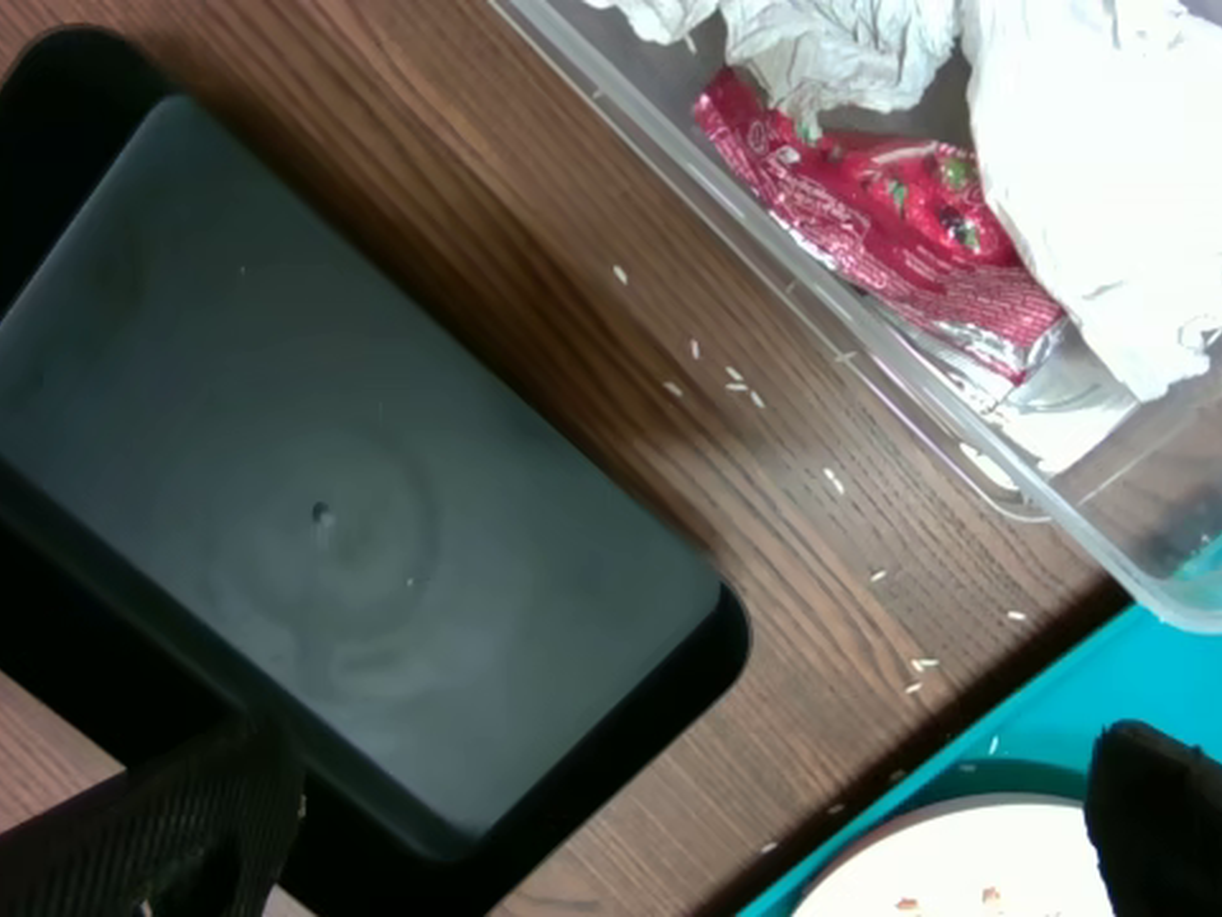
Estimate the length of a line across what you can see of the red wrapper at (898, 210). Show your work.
True span ~ 12.0 cm
Endpoints: (713, 83), (1062, 322)
Span in pixels = sqrt((1062 - 713)**2 + (322 - 83)**2) = 423 px
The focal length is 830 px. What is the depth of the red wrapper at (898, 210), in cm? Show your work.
Distance from the camera = focal length * true span / span in pixels = 830 * 12.0 / 423 = 23.5 cm
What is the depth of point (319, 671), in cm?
30.7
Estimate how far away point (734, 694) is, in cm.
30.5
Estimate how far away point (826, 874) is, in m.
0.31
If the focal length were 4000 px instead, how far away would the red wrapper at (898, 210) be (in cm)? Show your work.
Distance from the camera = focal length * true span / span in pixels = 4000 * 12.0 / 423 = 113.5 cm
